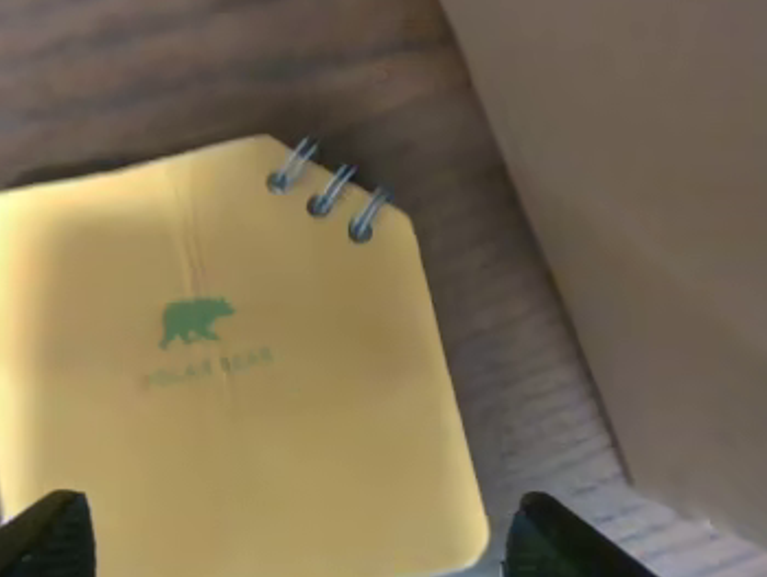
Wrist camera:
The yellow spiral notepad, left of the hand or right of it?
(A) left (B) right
A

